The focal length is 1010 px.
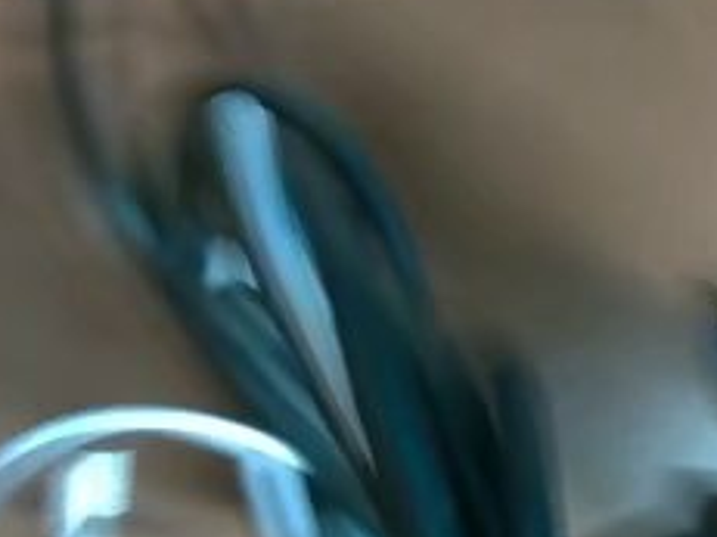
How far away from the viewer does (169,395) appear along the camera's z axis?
0.985 ft

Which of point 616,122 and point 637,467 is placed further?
point 616,122

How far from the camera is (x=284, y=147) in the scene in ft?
1.12

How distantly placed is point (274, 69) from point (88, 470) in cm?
14.3

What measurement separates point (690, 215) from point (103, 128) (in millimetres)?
280

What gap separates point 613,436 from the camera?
0.40 metres

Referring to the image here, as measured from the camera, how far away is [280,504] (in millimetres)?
311

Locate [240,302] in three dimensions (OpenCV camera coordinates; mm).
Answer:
(-34, 11, 319)

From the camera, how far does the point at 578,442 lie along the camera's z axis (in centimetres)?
39.2

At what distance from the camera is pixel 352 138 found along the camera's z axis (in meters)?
0.36

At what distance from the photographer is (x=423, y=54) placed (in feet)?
1.28

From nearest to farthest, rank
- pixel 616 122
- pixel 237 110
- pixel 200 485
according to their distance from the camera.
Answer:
pixel 200 485 < pixel 237 110 < pixel 616 122

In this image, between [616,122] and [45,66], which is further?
[616,122]

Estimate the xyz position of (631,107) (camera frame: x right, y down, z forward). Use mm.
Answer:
(126, -74, 457)

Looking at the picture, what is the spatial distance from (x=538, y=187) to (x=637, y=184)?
65 millimetres

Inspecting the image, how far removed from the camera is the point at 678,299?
1.470ft

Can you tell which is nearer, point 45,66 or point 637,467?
point 45,66

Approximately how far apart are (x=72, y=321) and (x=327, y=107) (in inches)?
4.60

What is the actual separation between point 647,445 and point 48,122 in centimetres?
26.2

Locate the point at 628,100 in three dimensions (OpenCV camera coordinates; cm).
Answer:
(12.5, -7.7, 45.9)

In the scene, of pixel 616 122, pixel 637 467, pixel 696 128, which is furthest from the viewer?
pixel 696 128

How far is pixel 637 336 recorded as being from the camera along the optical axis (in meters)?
0.43
